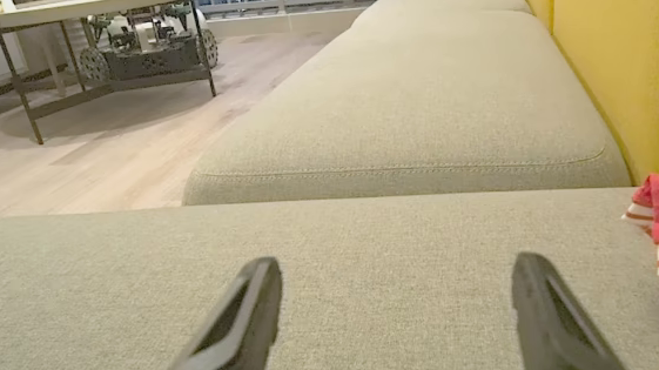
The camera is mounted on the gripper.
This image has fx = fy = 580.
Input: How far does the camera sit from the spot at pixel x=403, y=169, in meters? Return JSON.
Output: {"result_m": 0.68}
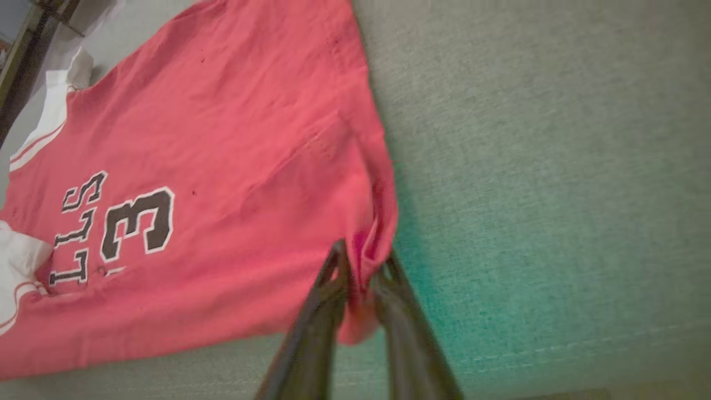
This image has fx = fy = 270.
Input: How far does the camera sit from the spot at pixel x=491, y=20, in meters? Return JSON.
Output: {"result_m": 0.12}
